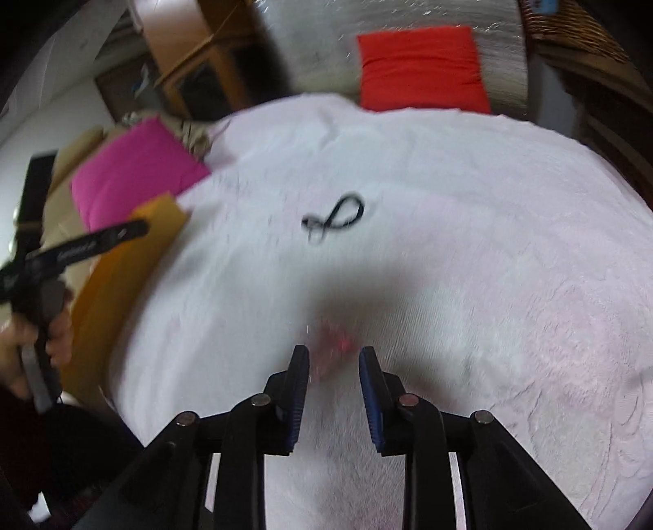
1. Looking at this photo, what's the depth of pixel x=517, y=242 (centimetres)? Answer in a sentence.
The distance from the camera to pixel x=517, y=242 is 17.9 cm.
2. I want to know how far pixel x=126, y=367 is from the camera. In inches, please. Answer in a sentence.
The range from the camera to pixel x=126, y=367 is 9.0 in.
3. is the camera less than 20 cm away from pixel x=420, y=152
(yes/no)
No
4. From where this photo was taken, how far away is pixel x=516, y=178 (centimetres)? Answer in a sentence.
The depth of pixel x=516, y=178 is 23.0 cm.
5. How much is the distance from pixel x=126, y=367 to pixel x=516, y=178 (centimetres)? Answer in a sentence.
Going straight from pixel x=126, y=367 to pixel x=516, y=178 covers 55.1 cm.
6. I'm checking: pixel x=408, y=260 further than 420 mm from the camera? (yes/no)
No
